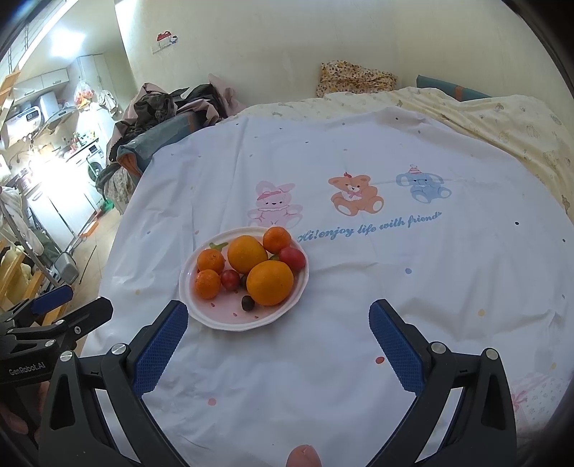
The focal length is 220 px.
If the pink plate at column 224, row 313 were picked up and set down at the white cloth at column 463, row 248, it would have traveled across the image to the right.
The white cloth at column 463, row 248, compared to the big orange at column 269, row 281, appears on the right side in the image.
